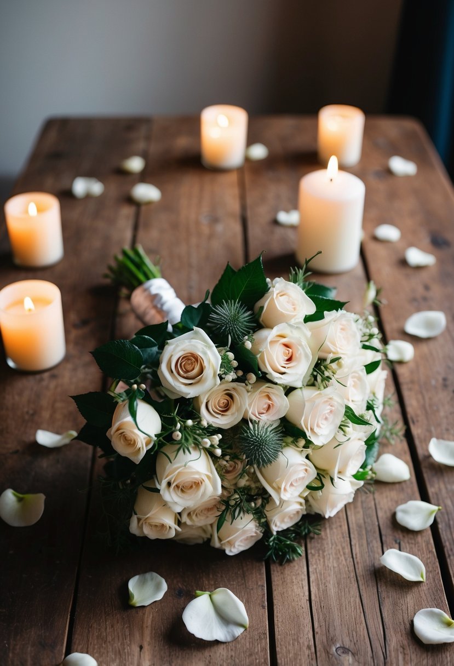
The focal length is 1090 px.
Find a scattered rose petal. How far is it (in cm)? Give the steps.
Position in the image: (216, 616)
Edge pixels: (183, 613), (247, 618)
Span in the image = √((247 − 183)² + (618 − 613)²) = 64 px
True span ≈ 5.6 cm
Distance from the camera = focal length × true span / span in the image = 1090 × 5.6 / 64 = 95.4 cm
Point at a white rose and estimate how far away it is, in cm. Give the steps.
Position in the image: (190, 364)
Edge pixels: (178, 394), (203, 331)
Span in the image = √((203 − 178)² + (394 − 331)²) = 68 px
True span ≈ 5.8 cm
Distance from the camera = focal length × true span / span in the image = 1090 × 5.8 / 68 = 93.0 cm
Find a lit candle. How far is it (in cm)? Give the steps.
Position in the image: (331, 219)
Edge pixels: (329, 272), (332, 156)
Span in the image = √((332 − 329)² + (272 − 156)²) = 116 px
True span ≈ 14.6 cm
Distance from the camera = focal length × true span / span in the image = 1090 × 14.6 / 116 = 137.2 cm
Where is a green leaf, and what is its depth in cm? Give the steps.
Position in the image: (119, 359)
Edge pixels: (92, 351), (141, 366)
Span in the image = √((141 − 92)² + (366 − 351)²) = 51 px
True span ≈ 4.5 cm
Distance from the camera = focal length × true span / span in the image = 1090 × 4.5 / 51 = 96.2 cm
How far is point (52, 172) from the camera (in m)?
1.669
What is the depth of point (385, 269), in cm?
142.4
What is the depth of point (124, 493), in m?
0.973
